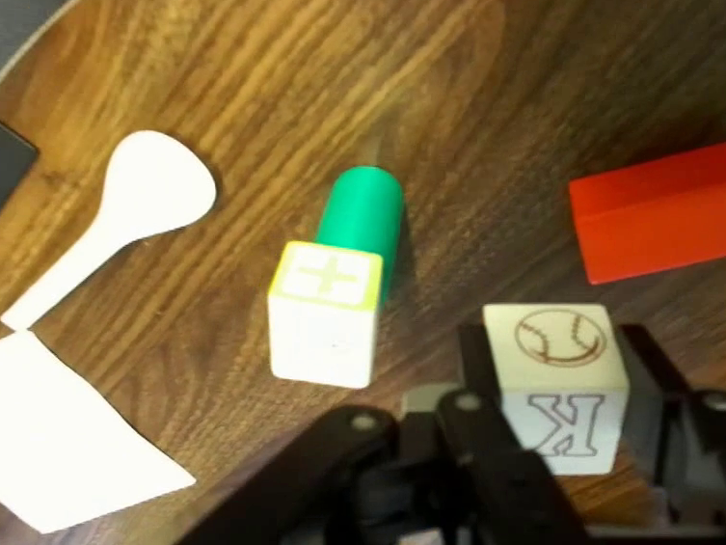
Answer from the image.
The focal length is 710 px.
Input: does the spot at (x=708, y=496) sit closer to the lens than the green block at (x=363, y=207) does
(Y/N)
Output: Y
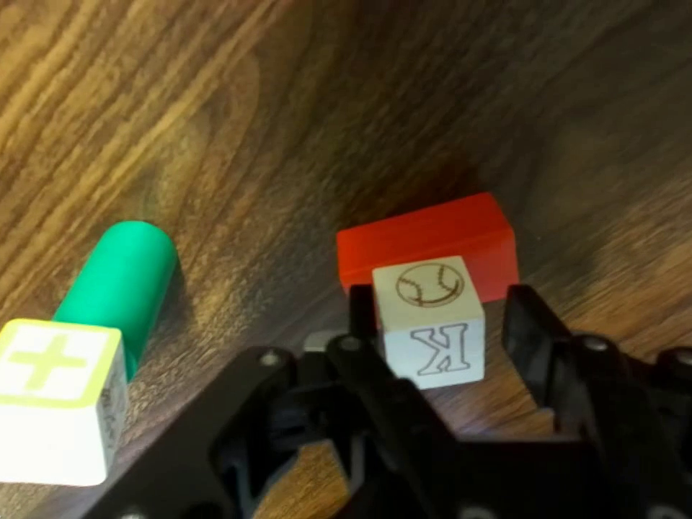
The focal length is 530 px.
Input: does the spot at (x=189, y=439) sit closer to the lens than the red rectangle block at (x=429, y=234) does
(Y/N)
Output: Y
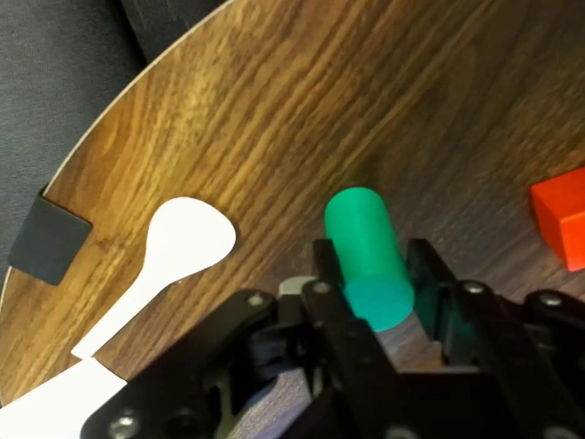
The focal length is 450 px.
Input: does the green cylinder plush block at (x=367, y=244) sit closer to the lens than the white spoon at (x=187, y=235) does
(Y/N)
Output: Y
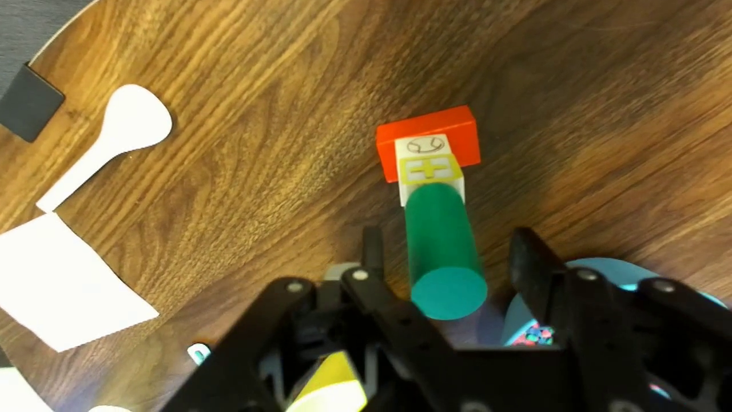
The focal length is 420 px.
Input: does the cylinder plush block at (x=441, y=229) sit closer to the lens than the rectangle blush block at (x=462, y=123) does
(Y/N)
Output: Y
